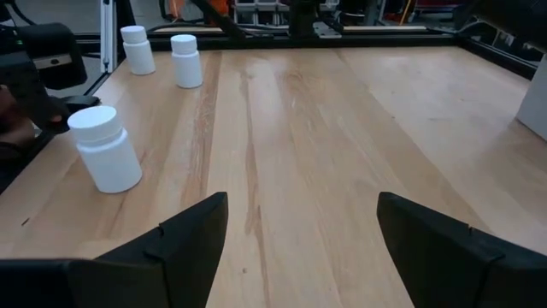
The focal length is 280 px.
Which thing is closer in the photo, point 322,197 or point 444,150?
point 322,197

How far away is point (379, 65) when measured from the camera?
52.9cm

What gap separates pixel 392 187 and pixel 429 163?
6.4cm

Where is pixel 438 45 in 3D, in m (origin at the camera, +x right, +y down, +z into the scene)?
(0.382, -0.256, 0.637)

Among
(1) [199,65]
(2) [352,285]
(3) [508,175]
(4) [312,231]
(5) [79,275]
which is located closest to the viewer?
(5) [79,275]

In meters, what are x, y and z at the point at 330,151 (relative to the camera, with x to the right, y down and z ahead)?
(0.063, -0.005, 0.309)

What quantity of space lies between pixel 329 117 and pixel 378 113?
7.2 cm

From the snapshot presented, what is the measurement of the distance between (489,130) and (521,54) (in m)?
0.34

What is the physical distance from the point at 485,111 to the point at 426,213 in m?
0.41

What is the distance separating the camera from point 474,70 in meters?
0.52

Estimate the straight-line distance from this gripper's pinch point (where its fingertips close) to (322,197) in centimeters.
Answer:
14.9

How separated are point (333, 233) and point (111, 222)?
182 mm

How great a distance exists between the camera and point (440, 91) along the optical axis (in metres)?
0.44

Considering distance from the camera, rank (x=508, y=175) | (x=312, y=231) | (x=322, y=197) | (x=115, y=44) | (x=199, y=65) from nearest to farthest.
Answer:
1. (x=312, y=231)
2. (x=322, y=197)
3. (x=508, y=175)
4. (x=199, y=65)
5. (x=115, y=44)

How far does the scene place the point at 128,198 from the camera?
0.812ft

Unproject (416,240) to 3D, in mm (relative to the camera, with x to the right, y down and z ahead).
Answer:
(42, 25, 80)

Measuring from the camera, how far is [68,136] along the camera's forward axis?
322 mm

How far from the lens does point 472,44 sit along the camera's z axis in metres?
0.60

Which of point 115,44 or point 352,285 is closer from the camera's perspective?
point 352,285

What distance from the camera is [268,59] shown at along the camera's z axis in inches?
21.26

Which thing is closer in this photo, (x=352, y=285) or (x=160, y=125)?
(x=352, y=285)

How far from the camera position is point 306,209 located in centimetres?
24.2

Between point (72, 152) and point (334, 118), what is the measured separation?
1.019 feet

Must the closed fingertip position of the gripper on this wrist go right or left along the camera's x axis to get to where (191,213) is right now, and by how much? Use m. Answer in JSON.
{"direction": "left", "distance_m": 0.036}

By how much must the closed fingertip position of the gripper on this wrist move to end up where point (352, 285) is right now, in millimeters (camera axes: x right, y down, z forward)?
(43, 71, 80)

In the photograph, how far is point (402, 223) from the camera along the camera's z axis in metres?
0.09

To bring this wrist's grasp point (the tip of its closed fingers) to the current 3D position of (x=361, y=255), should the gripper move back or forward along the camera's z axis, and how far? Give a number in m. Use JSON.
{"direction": "forward", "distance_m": 0.098}
